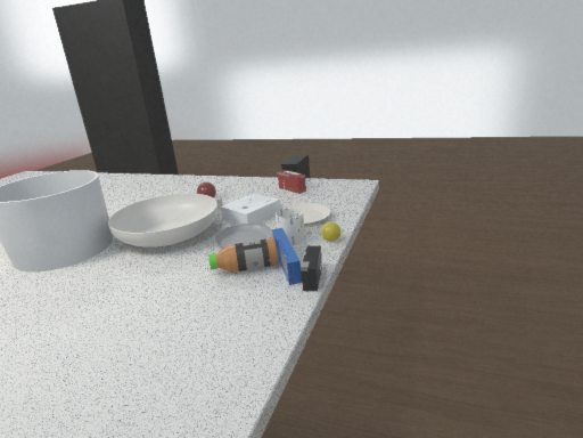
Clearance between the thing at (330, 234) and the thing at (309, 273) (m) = 0.095
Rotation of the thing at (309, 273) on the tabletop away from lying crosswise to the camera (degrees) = 80
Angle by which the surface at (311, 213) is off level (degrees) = 2
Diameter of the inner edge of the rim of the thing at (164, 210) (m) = 0.246
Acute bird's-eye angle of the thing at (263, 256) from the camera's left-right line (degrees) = 11
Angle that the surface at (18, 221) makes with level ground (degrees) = 89
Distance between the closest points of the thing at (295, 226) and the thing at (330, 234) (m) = 0.038
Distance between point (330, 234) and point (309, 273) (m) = 0.181
